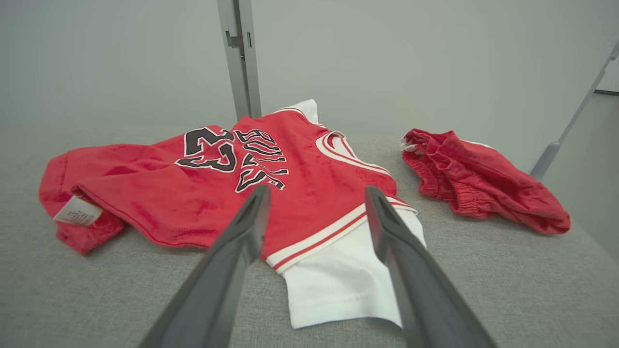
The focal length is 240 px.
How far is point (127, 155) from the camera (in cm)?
27.7
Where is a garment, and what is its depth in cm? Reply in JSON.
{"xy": [471, 178], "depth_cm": 24.5}
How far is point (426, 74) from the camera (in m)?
0.636
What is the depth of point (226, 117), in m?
0.727
